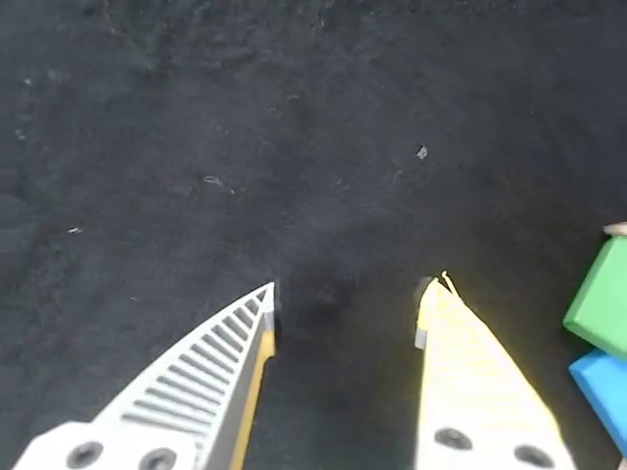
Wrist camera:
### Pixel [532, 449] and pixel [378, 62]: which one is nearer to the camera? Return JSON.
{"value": "pixel [532, 449]"}

